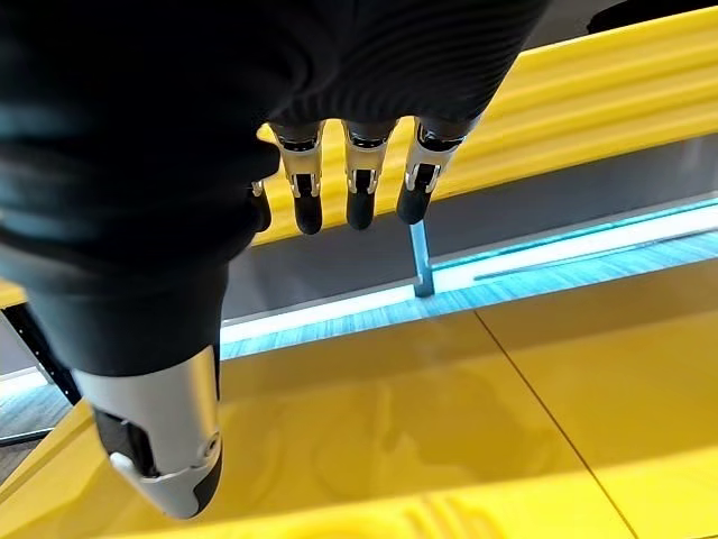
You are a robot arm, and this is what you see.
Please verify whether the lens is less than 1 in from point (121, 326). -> no
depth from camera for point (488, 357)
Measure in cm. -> 52.0 cm
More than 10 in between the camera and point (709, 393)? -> yes
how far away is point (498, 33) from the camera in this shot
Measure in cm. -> 6.6 cm
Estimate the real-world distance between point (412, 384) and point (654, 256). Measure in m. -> 0.716 m
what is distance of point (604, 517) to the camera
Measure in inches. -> 11.8 in
